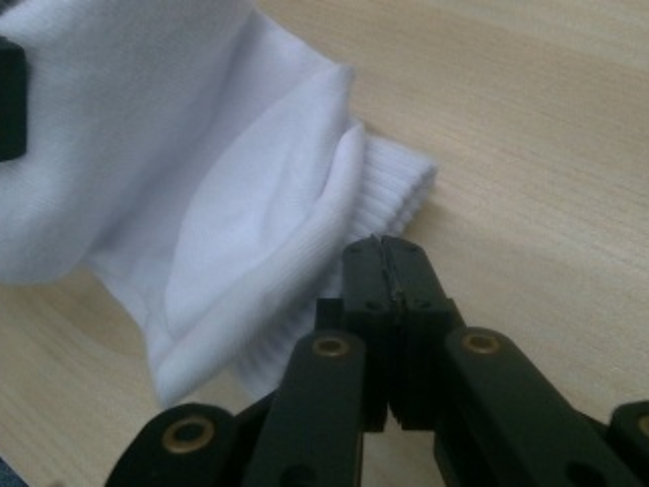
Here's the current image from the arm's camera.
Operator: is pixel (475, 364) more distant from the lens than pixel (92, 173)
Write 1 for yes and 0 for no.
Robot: 0
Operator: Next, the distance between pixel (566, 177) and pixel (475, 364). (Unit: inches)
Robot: Roughly 3.0 inches in a straight line.
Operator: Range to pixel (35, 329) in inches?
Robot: Roughly 6.2 inches.
